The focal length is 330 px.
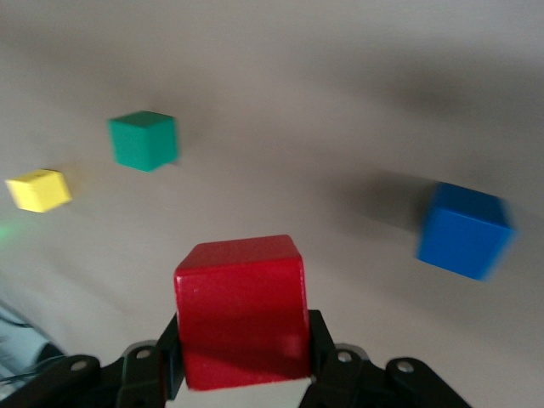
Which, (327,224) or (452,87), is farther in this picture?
(327,224)

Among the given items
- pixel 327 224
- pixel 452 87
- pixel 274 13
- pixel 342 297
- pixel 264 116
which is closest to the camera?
pixel 452 87

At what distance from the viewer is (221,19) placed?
28.8 centimetres

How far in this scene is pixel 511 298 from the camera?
0.28 m

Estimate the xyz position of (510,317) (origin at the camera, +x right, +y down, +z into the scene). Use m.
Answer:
(0.212, 0.101, 0.293)

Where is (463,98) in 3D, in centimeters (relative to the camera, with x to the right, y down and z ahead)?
(13.8, -7.8, 23.7)

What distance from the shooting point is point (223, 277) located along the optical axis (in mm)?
131

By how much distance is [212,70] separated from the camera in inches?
12.36

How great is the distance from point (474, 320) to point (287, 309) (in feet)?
0.87

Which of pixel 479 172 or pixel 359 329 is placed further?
pixel 359 329

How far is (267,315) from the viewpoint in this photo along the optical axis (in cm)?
13.1

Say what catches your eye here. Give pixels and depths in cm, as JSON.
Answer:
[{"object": "blue block", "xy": [463, 230], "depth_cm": 23.1}, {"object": "red block", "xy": [240, 309], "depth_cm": 13.1}]

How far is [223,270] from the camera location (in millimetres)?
131

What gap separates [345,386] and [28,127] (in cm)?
57.3

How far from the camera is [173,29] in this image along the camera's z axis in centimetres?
31.3

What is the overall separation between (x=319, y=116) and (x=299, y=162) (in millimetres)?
49

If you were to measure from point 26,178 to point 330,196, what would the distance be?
44.6 cm

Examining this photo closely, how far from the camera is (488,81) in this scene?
226mm
